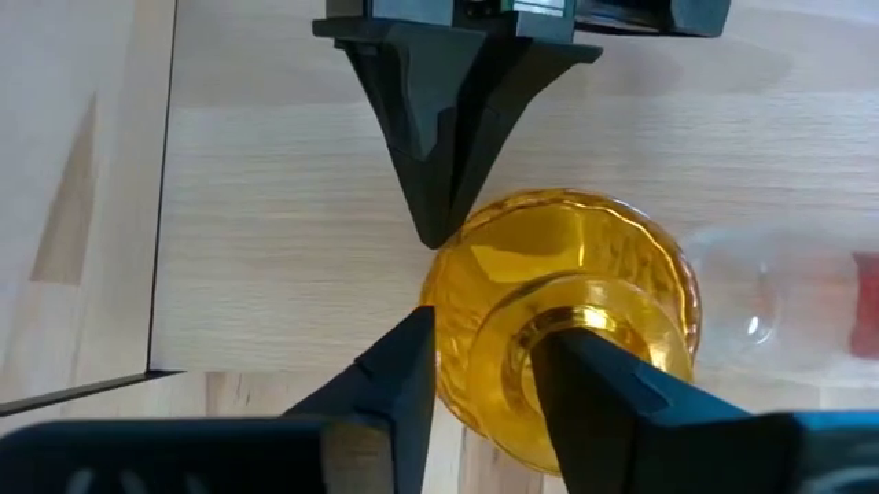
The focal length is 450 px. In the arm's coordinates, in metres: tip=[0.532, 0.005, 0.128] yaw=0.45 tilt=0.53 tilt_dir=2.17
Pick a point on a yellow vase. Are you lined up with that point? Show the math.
Yellow vase: at (556, 261)
Going straight down, the gripper lands at: (491, 324)
Error right in the image ≈ 0.016 m
Error up in the image ≈ 0.015 m
Image right, in the arm's axes = (cos(yaw), sin(yaw)) = (cos(0.45), sin(0.45)) = (0.900, 0.435)
Image up, in the arm's axes = (-sin(yaw), cos(yaw)) = (-0.435, 0.900)
Move = error right * image right + error up * image up = 0.016 * (0.900, 0.435) + 0.015 * (-0.435, 0.900) = (0.008, 0.020) m
Goal = tip + move = (0.532, 0.005) + (0.008, 0.020) = (0.540, 0.025) m
Length of the move = sqrt(0.008^2 + 0.020^2) = 0.022 m
Lined up (within 0.02 m)? 0.022 >= 0.02, so no
